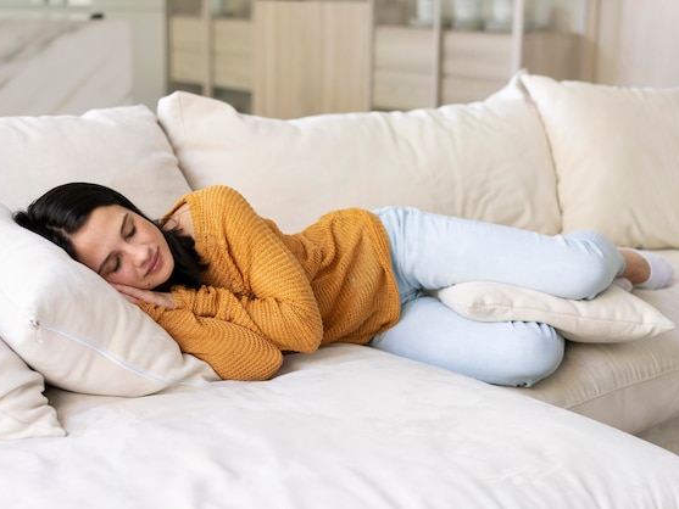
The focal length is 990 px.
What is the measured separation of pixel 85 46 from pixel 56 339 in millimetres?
2200

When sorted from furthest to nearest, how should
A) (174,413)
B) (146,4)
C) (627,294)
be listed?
1. (146,4)
2. (627,294)
3. (174,413)

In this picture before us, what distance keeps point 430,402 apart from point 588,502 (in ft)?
0.99

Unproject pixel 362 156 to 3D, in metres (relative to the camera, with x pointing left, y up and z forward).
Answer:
(-0.05, 0.23, 2.31)

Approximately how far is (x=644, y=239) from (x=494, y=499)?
157 cm

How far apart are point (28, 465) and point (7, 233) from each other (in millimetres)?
415

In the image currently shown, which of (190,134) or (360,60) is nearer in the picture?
(190,134)

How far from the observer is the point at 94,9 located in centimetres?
497

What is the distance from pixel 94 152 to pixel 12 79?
150 cm

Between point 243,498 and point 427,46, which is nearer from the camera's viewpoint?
point 243,498

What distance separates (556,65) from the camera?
4093 mm

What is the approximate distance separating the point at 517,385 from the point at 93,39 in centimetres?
217

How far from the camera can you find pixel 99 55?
3.38 m

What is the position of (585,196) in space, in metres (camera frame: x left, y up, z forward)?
(-0.64, 0.15, 2.58)

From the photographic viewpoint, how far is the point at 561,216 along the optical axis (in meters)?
2.62

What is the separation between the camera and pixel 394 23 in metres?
4.45

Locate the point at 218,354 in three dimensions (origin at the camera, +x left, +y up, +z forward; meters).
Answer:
(0.19, -0.16, 1.57)

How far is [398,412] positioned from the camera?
1.42m

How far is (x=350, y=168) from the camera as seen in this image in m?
2.28

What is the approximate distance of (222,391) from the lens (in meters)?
1.50

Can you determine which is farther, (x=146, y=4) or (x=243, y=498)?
(x=146, y=4)

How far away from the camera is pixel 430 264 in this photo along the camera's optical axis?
194cm

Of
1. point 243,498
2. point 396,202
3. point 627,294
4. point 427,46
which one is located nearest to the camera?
point 243,498
